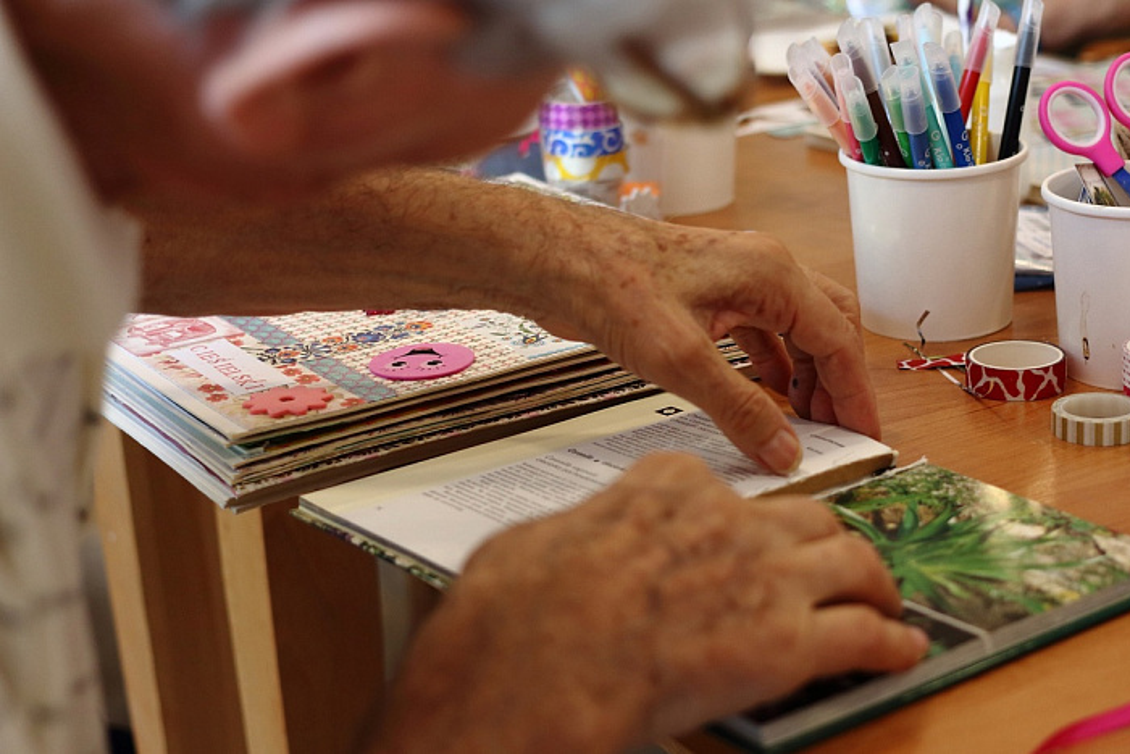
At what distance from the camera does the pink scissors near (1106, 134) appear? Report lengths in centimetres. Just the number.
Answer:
98.1
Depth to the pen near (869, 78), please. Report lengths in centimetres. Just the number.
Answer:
102.0
